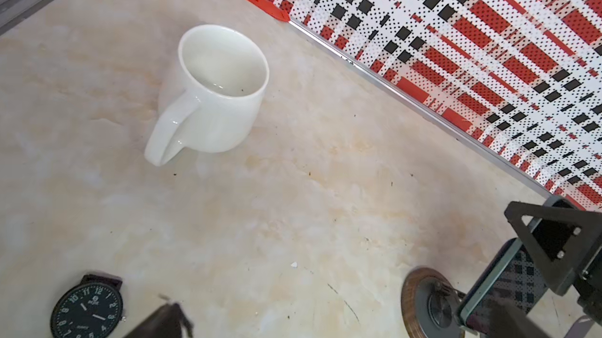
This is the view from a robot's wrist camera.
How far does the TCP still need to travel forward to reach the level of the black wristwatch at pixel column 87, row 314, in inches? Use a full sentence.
To be level with the black wristwatch at pixel column 87, row 314, the gripper must still advance 3.3 in.
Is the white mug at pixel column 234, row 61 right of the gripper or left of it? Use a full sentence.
For alignment with the white mug at pixel column 234, row 61, the direction of travel is left.
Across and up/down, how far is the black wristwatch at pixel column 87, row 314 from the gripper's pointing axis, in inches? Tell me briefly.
Shift 6.7 in to the left and 4.5 in down.
